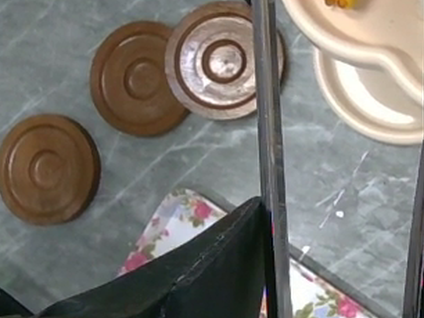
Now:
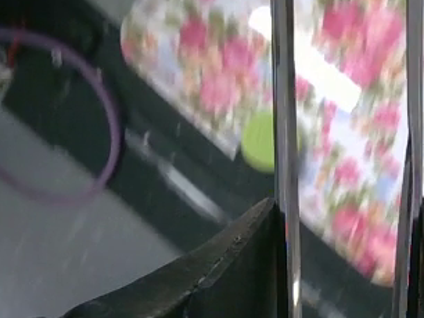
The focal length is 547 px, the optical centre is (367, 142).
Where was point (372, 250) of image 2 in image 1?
out of view
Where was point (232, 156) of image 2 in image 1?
out of view
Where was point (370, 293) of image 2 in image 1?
out of view
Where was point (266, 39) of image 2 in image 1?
out of view
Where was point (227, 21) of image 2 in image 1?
out of view
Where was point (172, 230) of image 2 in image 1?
out of view
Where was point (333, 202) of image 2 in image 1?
out of view
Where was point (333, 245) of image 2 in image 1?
out of view
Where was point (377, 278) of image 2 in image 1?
out of view
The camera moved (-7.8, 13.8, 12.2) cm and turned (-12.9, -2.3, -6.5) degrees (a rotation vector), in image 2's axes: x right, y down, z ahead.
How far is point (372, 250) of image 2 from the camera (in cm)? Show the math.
Match in image 1: out of view, so can't triangulate
Estimated depth ≈ 42.2 cm
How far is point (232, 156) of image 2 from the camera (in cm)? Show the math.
Match in image 1: out of view, so can't triangulate
Estimated depth ≈ 43.8 cm
